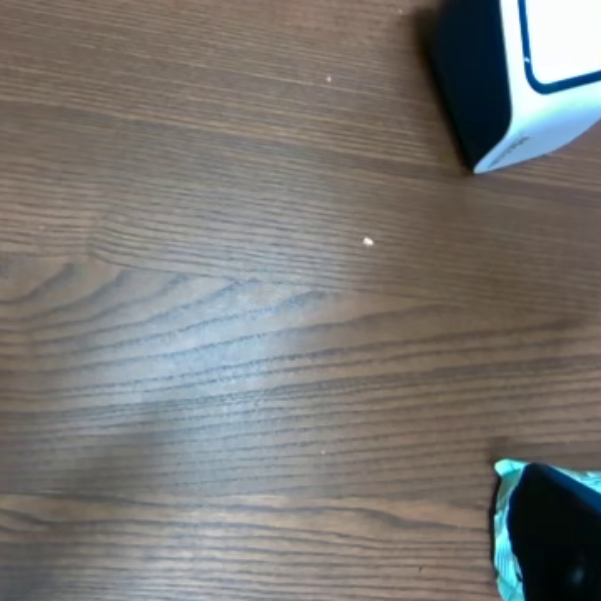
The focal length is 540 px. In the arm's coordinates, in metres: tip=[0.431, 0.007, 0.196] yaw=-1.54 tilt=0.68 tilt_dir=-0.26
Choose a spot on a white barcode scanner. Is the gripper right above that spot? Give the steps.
White barcode scanner: at (525, 52)
Where the gripper would land: (133, 436)
Gap right in the image: about 0.204 m
Gap up in the image: about 0.213 m
Image right, in the arm's axes = (cos(yaw), sin(yaw)) = (cos(-1.54), sin(-1.54)) = (0.031, -1.000)
Image up, in the arm's axes = (-sin(yaw), cos(yaw)) = (1.000, 0.031)
Move = gap right * image right + gap up * image up = 0.204 * (0.031, -1.000) + 0.213 * (1.000, 0.031) = (0.219, -0.197) m
New position = tip + move = (0.431, 0.007) + (0.219, -0.197) = (0.650, -0.190) m
Distance to move = sqrt(0.219^2 + (-0.197)^2) = 0.295 m
Lined up (within 0.02 m)? 0.295 >= 0.02, so no
